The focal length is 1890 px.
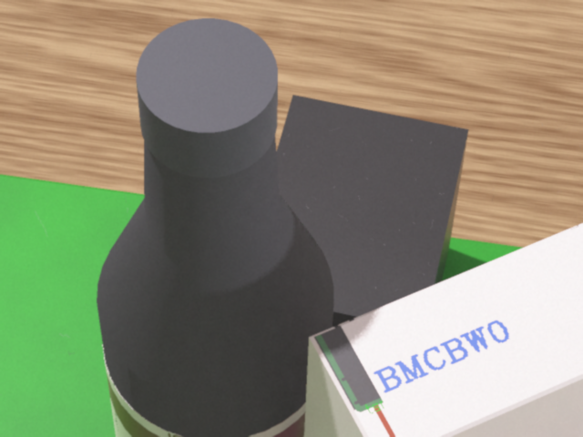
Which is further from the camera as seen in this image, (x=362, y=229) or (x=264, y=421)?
(x=362, y=229)

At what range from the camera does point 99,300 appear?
473 millimetres

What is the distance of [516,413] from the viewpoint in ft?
1.38

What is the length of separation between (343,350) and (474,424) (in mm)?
34

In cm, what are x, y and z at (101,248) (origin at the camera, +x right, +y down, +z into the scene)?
(-6.5, 1.0, 64.5)

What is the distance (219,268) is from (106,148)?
1211 millimetres

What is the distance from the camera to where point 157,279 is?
444 mm

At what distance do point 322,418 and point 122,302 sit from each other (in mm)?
57

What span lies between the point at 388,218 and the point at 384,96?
43.59 inches

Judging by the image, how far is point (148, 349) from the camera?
458 millimetres

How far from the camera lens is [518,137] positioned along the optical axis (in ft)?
5.41

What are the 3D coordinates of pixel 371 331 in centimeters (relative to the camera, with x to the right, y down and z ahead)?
(1.8, 2.6, 42.8)

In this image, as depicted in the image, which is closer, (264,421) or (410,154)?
(264,421)

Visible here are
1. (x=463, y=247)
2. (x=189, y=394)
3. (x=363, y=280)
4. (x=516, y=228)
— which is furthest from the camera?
(x=516, y=228)

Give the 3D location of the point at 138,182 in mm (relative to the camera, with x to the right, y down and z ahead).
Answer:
(-131, -31, 1618)

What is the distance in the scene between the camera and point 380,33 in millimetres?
1708

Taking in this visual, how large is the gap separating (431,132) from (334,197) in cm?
3.9

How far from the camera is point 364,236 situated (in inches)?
22.28

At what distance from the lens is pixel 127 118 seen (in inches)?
65.09

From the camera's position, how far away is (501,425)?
16.67 inches

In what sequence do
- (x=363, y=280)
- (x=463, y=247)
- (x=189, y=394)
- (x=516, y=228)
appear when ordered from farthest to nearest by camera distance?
1. (x=516, y=228)
2. (x=463, y=247)
3. (x=363, y=280)
4. (x=189, y=394)

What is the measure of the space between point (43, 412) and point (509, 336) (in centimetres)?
22.8

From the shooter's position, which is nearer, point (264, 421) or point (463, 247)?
point (264, 421)
